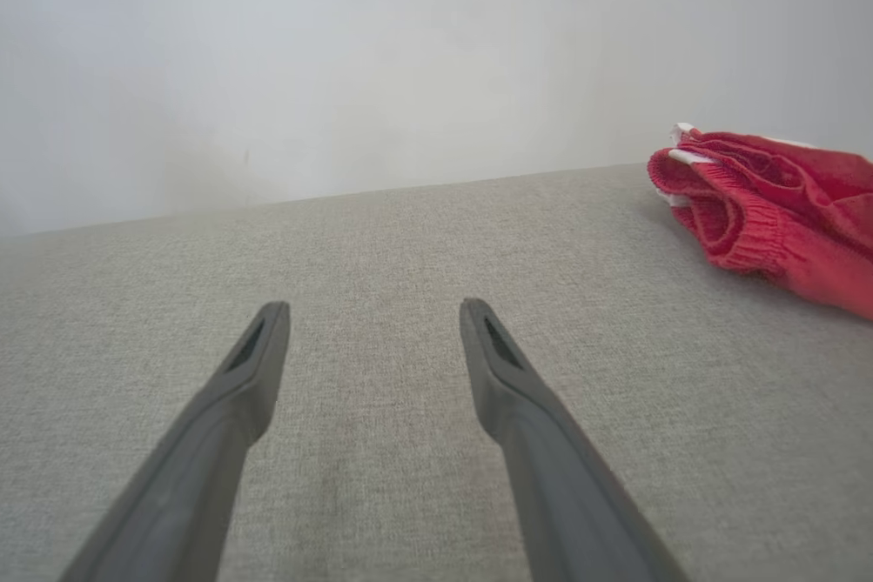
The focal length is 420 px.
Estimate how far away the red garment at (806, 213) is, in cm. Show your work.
Real size ~ 6.4 cm
Edge pixels: (783, 286), (827, 150)
Size in pixels = sqrt((827 - 783)**2 + (286 - 150)**2) = 143 px
Distance = focal length * real size / size in pixels = 420 * 6.4 / 143 = 18.8 cm
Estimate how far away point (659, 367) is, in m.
0.181
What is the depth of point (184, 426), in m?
0.073
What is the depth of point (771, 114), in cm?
53.4
